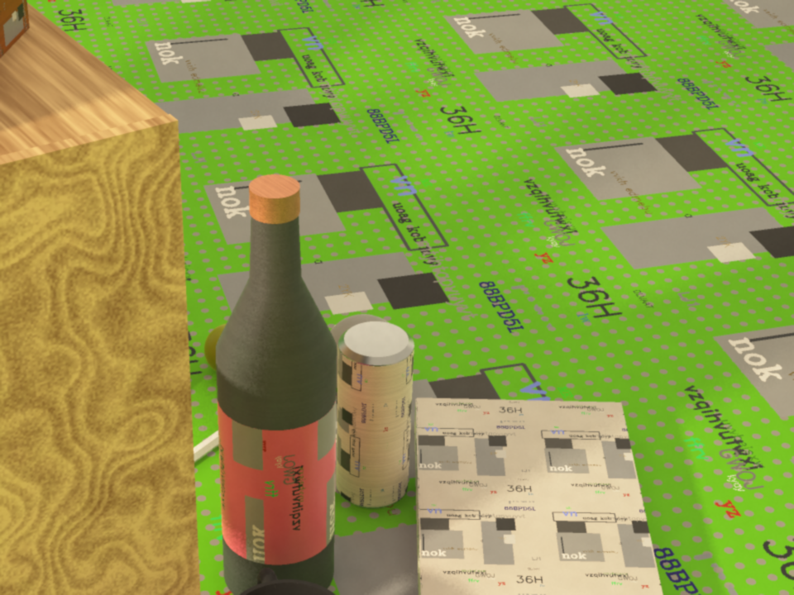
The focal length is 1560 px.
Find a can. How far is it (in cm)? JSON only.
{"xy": [374, 414], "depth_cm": 108.7}
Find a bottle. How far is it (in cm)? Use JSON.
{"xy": [276, 408], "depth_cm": 95.6}
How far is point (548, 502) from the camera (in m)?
1.107
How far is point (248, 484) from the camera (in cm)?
99.3
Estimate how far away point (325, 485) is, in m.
1.011
